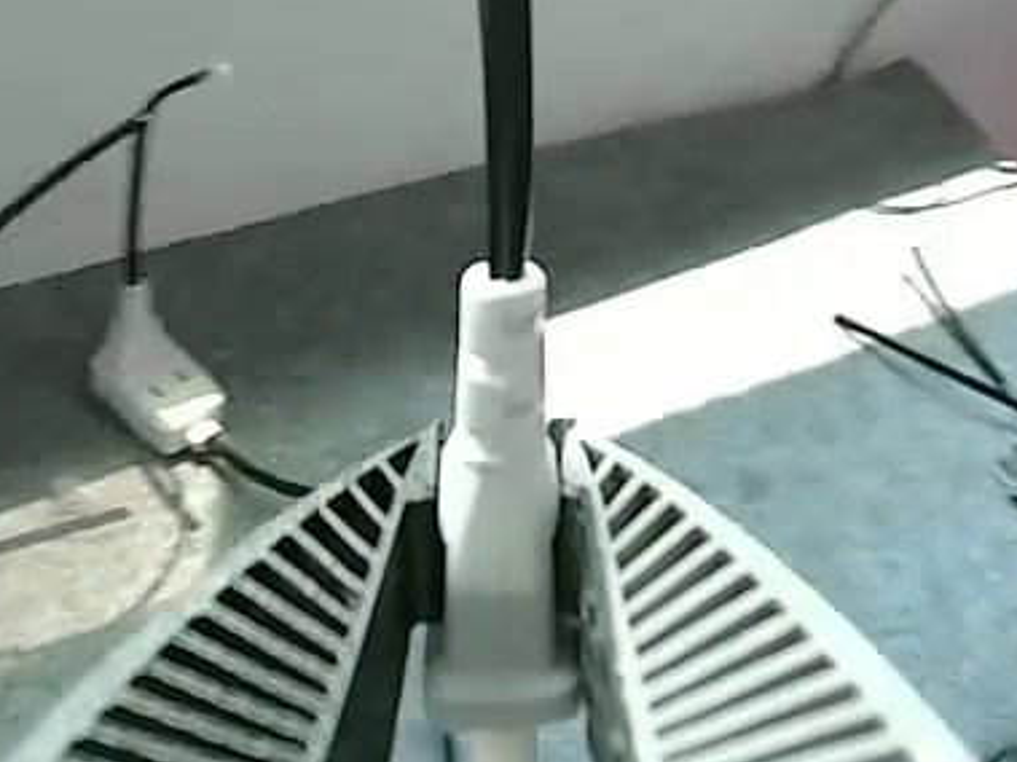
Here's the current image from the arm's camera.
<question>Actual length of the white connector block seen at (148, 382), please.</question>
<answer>6.4 cm.</answer>
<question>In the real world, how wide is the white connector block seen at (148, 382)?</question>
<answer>3.8 cm.</answer>
